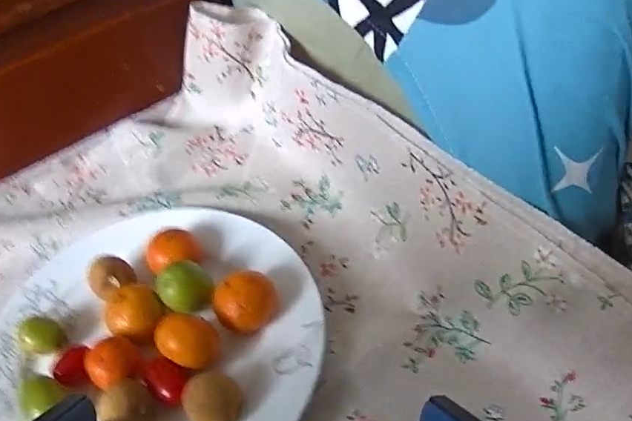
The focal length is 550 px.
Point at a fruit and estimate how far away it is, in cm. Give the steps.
Pixel: (184, 342)
Edge pixels: (157, 325), (219, 356)
Size in pixels = sqrt((219 - 157)^2 + (356 - 325)^2) = 69 px
True size: about 3.5 cm
Distance = focal length * true size / size in pixels = 550 * 3.5 / 69 = 27.9 cm
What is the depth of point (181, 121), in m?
0.439
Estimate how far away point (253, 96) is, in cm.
40.7
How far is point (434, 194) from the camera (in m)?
0.261
